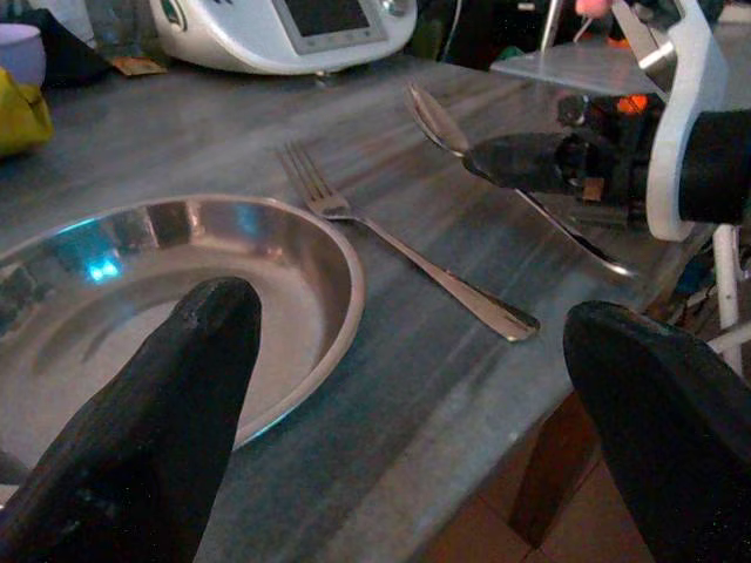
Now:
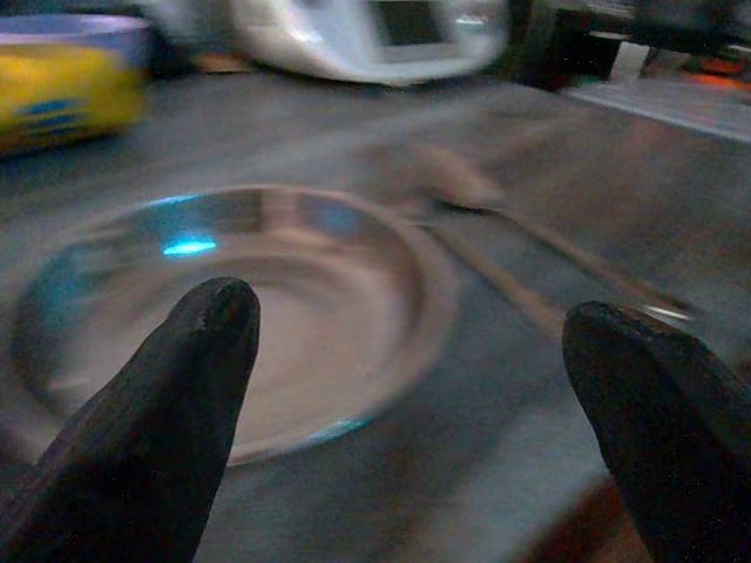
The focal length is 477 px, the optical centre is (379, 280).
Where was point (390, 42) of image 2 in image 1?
[306, 32]
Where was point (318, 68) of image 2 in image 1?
[239, 64]
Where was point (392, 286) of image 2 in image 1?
[318, 284]
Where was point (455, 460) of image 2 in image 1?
[385, 446]
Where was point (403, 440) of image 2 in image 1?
[334, 434]
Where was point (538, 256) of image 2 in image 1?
[462, 236]
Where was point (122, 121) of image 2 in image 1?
[29, 139]
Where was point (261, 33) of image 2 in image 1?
[179, 32]
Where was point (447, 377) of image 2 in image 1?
[376, 366]
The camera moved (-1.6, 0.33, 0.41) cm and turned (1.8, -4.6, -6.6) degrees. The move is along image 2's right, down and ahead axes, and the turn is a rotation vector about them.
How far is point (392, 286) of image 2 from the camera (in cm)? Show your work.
Match in image 1: (318, 284)
Lens distortion: small
Without the rotation = (318, 284) rotated by (-1.8, 4.6, 6.6) degrees = (356, 294)
Disparity in x = 356 - 392 = -36 px
Pixels from centre = 356 - 379 = -23 px
Depth = (focal length · move right - pixels from centre · move ahead) / disparity = (477 · (-1.6) - (-23) · 0.41) / (-36) = (-763.2 - (-9.43)) / (-36) = -753.77 / (-36) = 20.9 cm
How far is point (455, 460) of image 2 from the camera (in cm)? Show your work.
Match in image 1: (385, 446)
Lens distortion: small
Without the rotation = (385, 446) rotated by (-1.8, 4.6, 6.6) degrees = (403, 465)
Disparity in x = 403 - 455 = -52 px
Pixels from centre = 403 - 379 = 24 px
Depth = (focal length · move right - pixels from centre · move ahead) / disparity = (477 · (-1.6) - 24 · 0.41) / (-52) = (-763.2 - 9.84) / (-52) = -773.04 / (-52) = 14.9 cm
